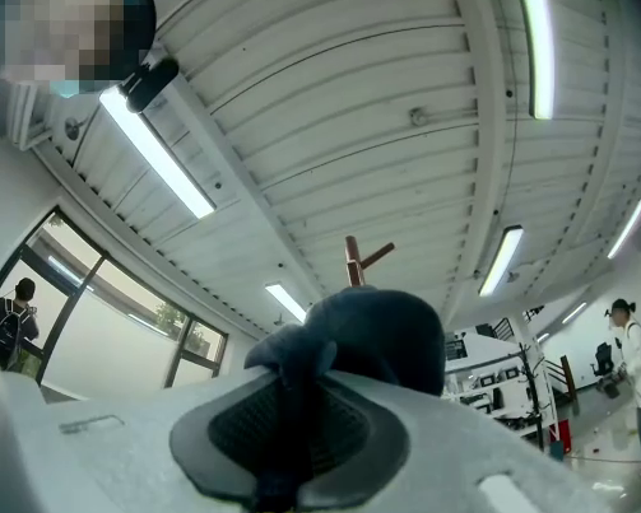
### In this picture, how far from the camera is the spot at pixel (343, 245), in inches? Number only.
80.5

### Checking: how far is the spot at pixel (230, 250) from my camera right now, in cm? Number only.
211.8

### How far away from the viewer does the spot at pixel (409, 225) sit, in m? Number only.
1.840

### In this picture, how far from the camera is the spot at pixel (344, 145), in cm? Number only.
131.8

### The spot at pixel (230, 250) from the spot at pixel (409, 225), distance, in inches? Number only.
78.0

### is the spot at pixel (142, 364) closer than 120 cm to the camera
No

